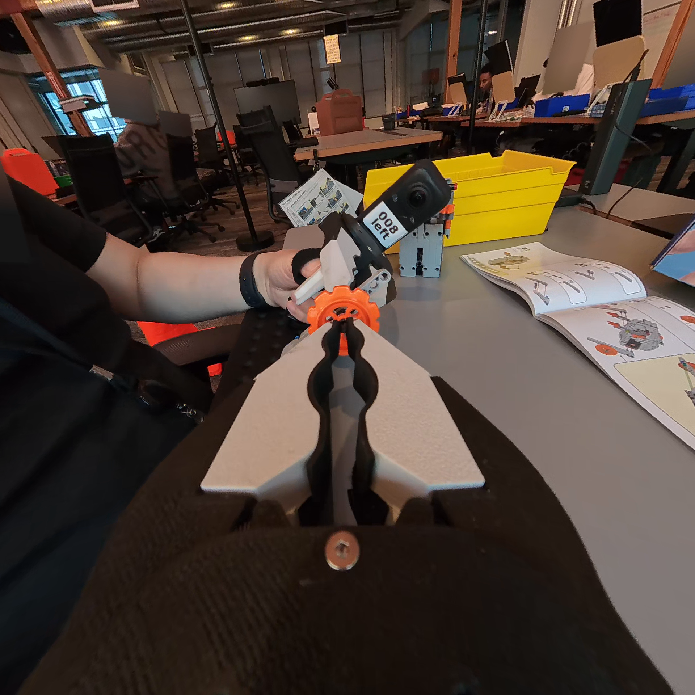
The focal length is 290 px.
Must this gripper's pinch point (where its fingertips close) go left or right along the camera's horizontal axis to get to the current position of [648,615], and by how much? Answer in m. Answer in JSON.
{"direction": "right", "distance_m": 0.137}

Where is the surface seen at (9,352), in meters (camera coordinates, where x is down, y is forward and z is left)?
(0.003, 0.170, 0.197)

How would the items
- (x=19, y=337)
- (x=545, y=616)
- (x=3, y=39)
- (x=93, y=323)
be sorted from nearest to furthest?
(x=545, y=616), (x=19, y=337), (x=93, y=323), (x=3, y=39)

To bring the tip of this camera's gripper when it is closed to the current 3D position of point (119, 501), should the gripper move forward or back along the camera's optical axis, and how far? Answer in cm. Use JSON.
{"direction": "forward", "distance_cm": 2.7}

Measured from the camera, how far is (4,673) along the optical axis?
0.137 meters

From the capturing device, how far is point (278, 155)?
1.835 m

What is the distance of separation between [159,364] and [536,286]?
15.93 inches

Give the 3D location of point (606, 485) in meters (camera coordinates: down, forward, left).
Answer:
(0.083, 0.175, -0.155)

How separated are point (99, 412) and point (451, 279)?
15.61 inches

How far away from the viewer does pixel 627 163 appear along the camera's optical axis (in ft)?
7.011

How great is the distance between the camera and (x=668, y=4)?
380.2 centimetres

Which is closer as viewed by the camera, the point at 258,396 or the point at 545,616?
the point at 545,616

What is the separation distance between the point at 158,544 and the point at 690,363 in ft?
1.185

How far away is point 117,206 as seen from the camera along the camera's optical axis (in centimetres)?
202.5

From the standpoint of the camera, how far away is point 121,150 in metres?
2.465

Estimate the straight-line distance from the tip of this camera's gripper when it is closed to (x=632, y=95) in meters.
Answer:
0.757

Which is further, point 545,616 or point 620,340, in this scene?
point 620,340

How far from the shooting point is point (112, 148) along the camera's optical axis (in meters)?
1.895

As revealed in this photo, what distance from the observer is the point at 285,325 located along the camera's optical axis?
1.065ft

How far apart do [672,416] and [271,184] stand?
244.1cm

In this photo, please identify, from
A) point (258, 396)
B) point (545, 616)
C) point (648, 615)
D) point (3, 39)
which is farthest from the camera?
point (3, 39)

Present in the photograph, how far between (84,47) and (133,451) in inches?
326.27

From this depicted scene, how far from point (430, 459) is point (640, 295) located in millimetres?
391

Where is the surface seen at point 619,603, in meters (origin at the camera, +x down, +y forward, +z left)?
(0.119, 0.135, -0.126)

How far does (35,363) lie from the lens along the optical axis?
0.179 meters

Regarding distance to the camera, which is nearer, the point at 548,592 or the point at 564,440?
the point at 548,592

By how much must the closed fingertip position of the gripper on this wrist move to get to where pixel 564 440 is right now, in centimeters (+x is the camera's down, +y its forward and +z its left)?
(7.7, 4.7, -15.1)
